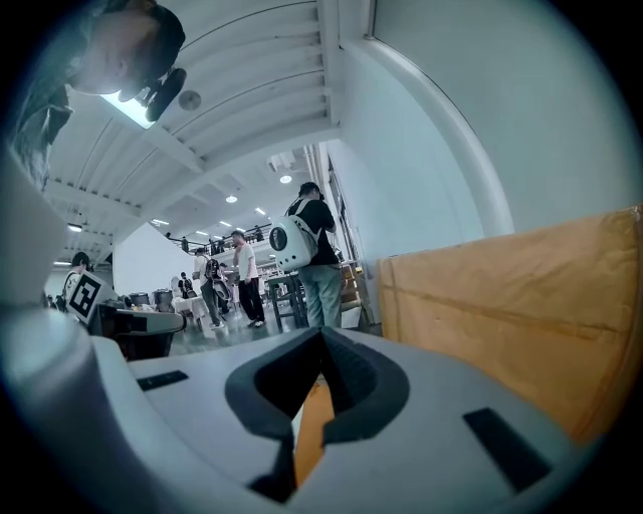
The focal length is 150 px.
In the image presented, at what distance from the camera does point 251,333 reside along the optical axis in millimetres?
2065

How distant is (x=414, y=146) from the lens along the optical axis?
1.814ft

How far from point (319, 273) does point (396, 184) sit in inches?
33.27

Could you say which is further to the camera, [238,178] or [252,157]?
[238,178]

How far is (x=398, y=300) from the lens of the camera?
102.7cm

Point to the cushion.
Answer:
[313,427]

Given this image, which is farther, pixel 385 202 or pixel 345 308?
pixel 345 308

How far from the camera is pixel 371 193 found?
1309 mm

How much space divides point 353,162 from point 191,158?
203.3 cm

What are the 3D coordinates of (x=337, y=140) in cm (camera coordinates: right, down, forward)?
(24.7, -171.5, 194.3)

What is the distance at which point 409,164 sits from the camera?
0.645 metres

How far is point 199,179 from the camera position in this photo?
1659mm

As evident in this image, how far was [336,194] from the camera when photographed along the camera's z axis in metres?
5.854

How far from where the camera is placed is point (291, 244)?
107.9 cm

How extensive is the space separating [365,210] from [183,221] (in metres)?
7.657

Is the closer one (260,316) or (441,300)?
(441,300)

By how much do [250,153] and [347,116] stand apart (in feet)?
3.946

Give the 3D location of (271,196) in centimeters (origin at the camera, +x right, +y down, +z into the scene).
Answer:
(-210.3, -253.9, 616.1)
